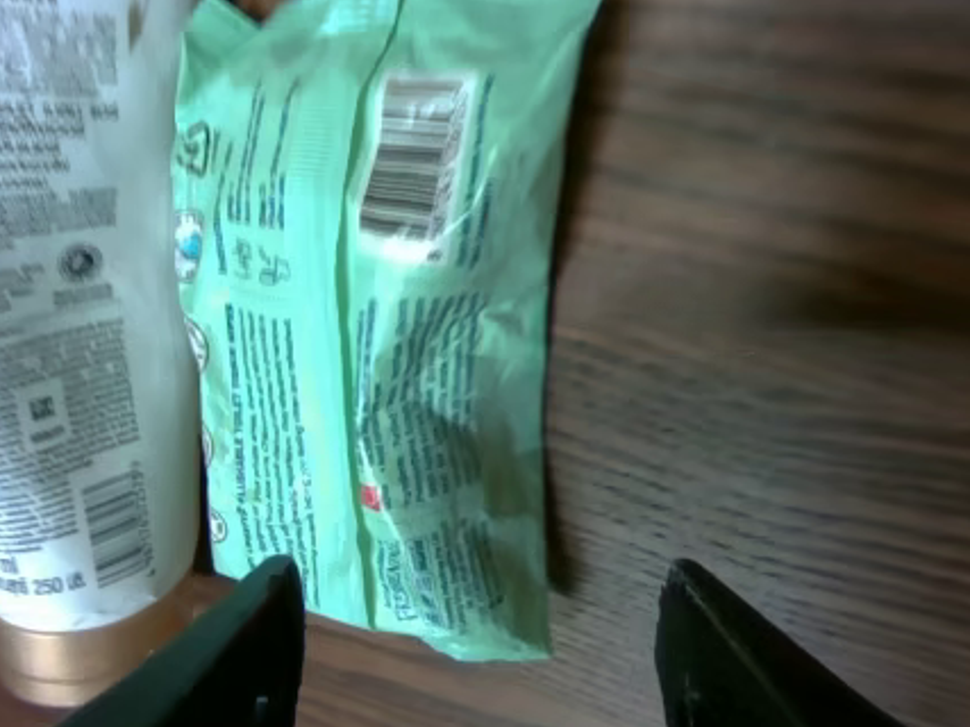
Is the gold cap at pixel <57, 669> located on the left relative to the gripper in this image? yep
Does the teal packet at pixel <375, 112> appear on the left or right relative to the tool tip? left
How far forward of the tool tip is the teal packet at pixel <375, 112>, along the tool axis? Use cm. 4.2 cm
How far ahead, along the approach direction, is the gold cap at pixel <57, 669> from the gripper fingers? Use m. 0.048 m
